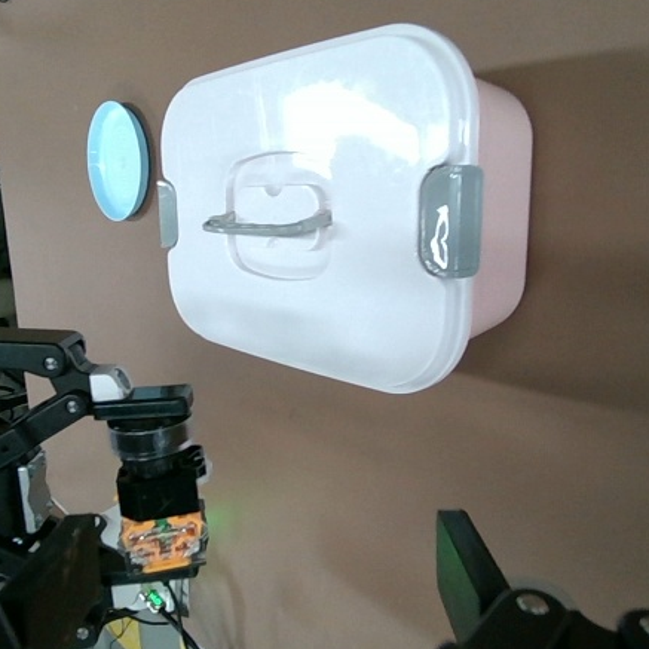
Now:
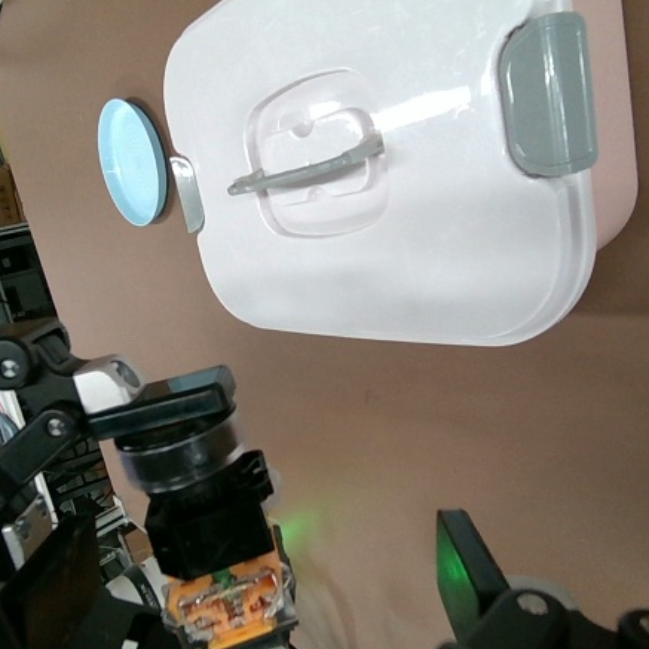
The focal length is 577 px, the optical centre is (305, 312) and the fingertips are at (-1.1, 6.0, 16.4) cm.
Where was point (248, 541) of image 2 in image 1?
[183, 502]
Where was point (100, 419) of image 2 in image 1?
[102, 407]
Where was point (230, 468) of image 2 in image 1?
[180, 453]
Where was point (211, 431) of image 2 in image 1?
[173, 427]
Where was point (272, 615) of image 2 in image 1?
[189, 555]
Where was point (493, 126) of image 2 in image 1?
[411, 231]
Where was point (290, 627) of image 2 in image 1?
[199, 566]
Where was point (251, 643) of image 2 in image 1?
[171, 572]
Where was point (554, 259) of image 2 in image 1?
[437, 337]
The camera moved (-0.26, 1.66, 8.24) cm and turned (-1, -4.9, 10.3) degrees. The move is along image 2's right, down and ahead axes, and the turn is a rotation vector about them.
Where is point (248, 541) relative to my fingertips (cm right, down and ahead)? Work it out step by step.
Same point in image 1: (183, 502)
Lens distortion: small
With the camera's turn undone = (183, 502) rotated by (1, 4.9, -10.3) degrees = (268, 503)
Disparity in y = 503 − 541 = -38 px
Pixels from centre = 503 − 312 = 191 px
Depth = (focal length × move down − pixels from centre × move ahead) ÷ disparity = (577 × 1.66 − 191 × 8.24) ÷ (-38) = (957.82 − 1573.84) ÷ (-38) = -616.02 ÷ (-38) = 16.2 cm
Right of the camera = (x − centre x) × depth ÷ focal length = (248 − 305) × 16.2 ÷ 577 = -1.6 cm
Down from the camera = (y − centre y) × depth ÷ focal length = (541 − 312) × 16.2 ÷ 577 = 6.4 cm
Offset = (right, down, depth) − fingertips = (-1.6, 6.4, 16.2) − (-1.1, 6.0, 16.4) = (-0.5, 0.4, -0.2) cm
Between the fingers? yes
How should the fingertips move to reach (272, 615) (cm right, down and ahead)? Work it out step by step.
Same point in image 1: (189, 555)
Lens distortion: small
With the camera's turn undone = (189, 555) rotated by (1, 4.9, -10.3) degrees = (283, 553)
Disparity in y = 553 − 615 = -62 px
Pixels from centre = 553 − 312 = 241 px
Depth = (focal length × move down − pixels from centre × move ahead) ÷ disparity = (577 × 1.66 − 241 × 8.24) ÷ (-62) = (957.82 − 1985.84) ÷ (-62) = -1028.02 ÷ (-62) = 16.6 cm
Right of the camera = (x − centre x) × depth ÷ focal length = (272 − 305) × 16.6 ÷ 577 = -0.9 cm
Down from the camera = (y − centre y) × depth ÷ focal length = (615 − 312) × 16.6 ÷ 577 = 8.7 cm
Offset = (right, down, depth) − fingertips = (-0.9, 8.7, 16.6) − (-1.1, 6.0, 16.4) = (0.2, 2.7, 0.2) cm
Between the fingers? no
